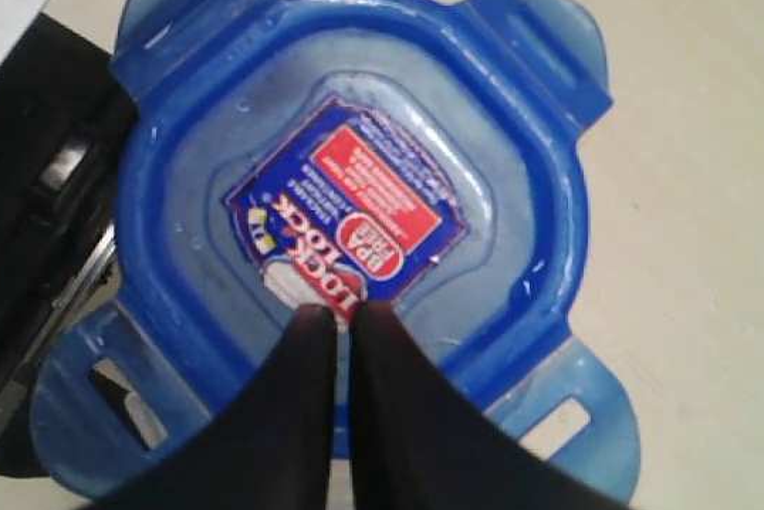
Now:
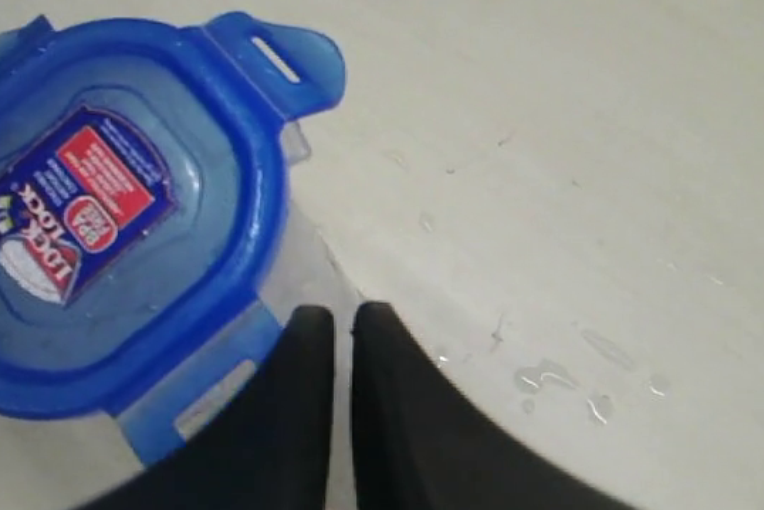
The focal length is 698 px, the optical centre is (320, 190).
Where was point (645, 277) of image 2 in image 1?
[687, 305]
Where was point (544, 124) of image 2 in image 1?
[617, 136]
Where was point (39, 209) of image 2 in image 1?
[303, 226]
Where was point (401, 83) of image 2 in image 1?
hidden
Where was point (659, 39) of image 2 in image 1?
[735, 75]
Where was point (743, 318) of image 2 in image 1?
out of view
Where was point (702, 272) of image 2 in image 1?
[737, 309]
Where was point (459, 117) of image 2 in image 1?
hidden
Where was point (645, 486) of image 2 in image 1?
[657, 496]
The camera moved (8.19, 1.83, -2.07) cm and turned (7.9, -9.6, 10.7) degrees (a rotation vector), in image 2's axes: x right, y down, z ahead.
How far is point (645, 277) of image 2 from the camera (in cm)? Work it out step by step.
Match in image 1: (687, 305)
Lens distortion: small
Corrected for the turn = (687, 305) rotated by (-7.9, 9.6, -10.7) degrees = (893, 333)
Disparity in x = 893 - 645 = 248 px
Pixels from centre = 893 - 320 = 573 px
Depth = (focal length · move right - pixels from centre · move ahead) / disparity = (698 · 8.19 - 573 · (-2.07)) / 248 = (5716.62 - (-1186.11)) / 248 = 6902.73 / 248 = 27.8 cm
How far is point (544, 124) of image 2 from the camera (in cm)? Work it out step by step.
Match in image 1: (617, 136)
Lens distortion: small
Corrected for the turn = (617, 136) rotated by (-7.9, 9.6, -10.7) degrees = (756, 161)
Disparity in x = 756 - 544 = 212 px
Pixels from centre = 756 - 320 = 436 px
Depth = (focal length · move right - pixels from centre · move ahead) / disparity = (698 · 8.19 - 436 · (-2.07)) / 212 = (5716.62 - (-902.52)) / 212 = 6619.14 / 212 = 31.2 cm
